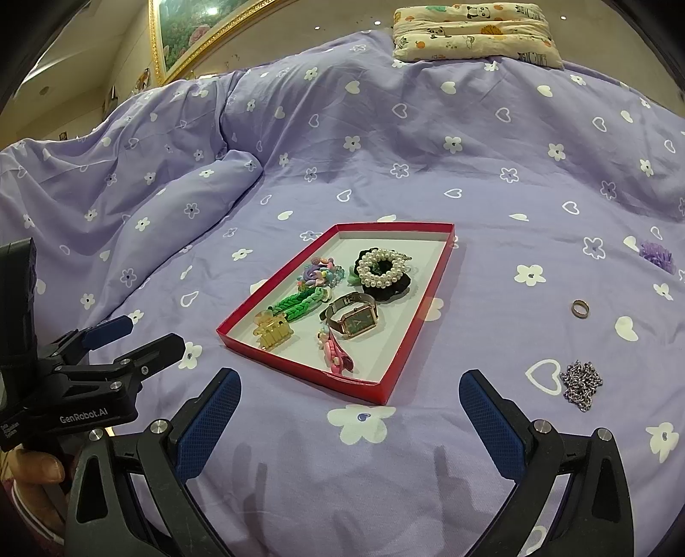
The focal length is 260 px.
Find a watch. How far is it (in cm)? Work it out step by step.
Location: (360, 320)
Opposite edges: (328, 325), (375, 303)
Size in the image = sqrt((375 - 328)^2 + (325 - 303)^2) = 52 px
True size: about 5.3 cm
Distance from the camera = focal length * true size / size in the image = 260 * 5.3 / 52 = 26.5 cm
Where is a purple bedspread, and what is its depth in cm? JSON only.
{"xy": [150, 217], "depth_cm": 51.8}
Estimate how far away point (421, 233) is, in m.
0.390
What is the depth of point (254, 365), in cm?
24.1
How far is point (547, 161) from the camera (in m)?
0.388
